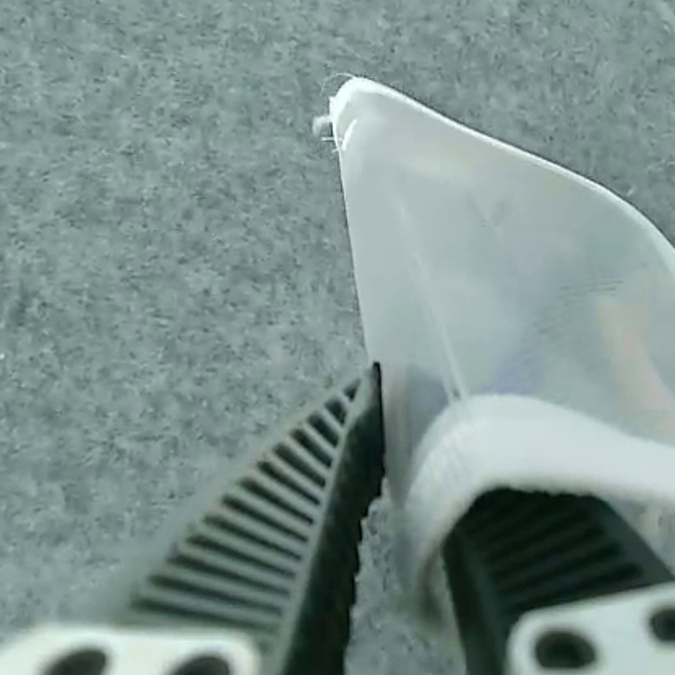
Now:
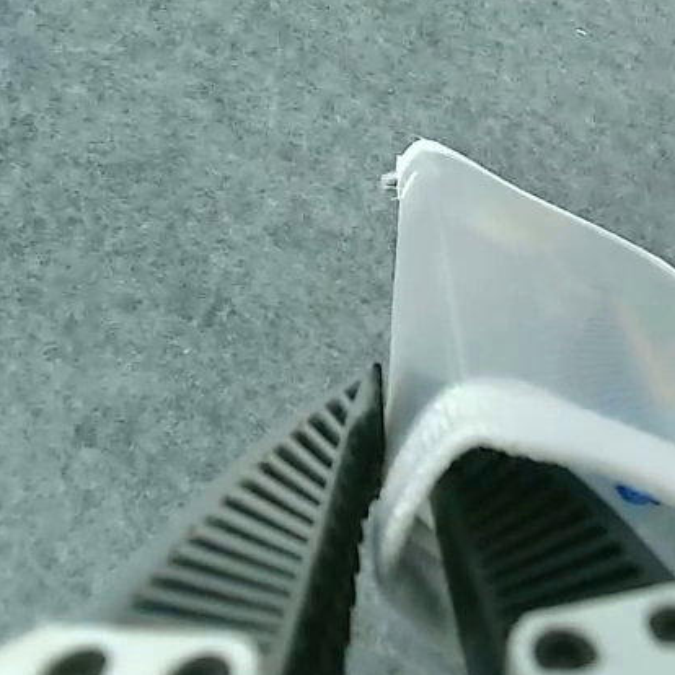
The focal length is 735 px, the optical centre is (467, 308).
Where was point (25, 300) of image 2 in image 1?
out of view
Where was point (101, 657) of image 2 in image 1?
on the gripper
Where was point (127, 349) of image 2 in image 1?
out of view
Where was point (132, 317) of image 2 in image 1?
out of view
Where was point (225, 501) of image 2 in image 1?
on the gripper
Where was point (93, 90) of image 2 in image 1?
out of view
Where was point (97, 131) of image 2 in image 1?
out of view
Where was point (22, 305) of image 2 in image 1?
out of view
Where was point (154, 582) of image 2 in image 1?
on the gripper
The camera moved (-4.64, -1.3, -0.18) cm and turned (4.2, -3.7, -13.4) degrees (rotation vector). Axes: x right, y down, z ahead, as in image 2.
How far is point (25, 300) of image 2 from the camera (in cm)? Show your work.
In image 1: out of view, so can't triangulate
Depth ≈ 27.1 cm
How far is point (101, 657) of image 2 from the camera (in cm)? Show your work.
In image 1: it moves with the camera, so can't triangulate
Depth ≈ 7.2 cm
